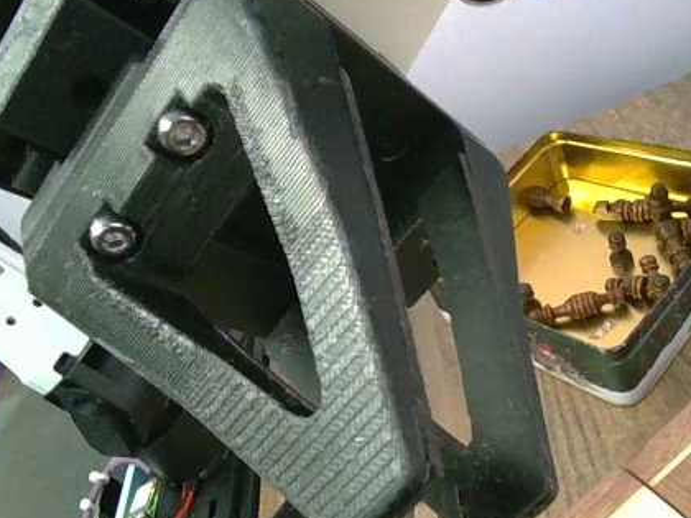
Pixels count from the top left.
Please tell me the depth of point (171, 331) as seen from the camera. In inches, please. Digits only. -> 3.7
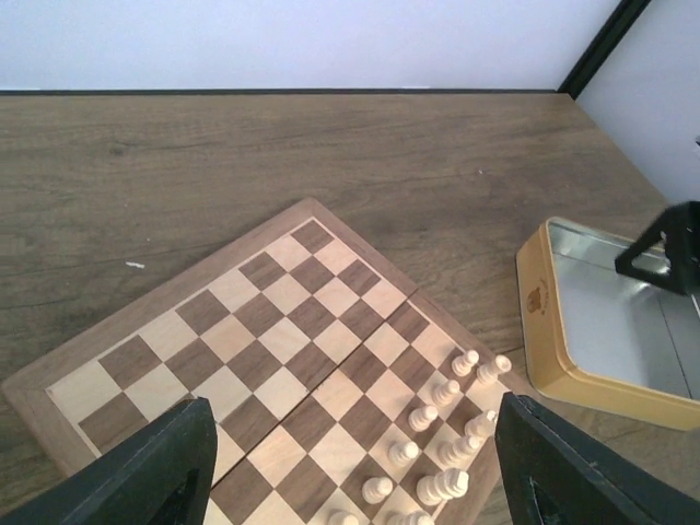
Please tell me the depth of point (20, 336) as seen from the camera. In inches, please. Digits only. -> 12.3
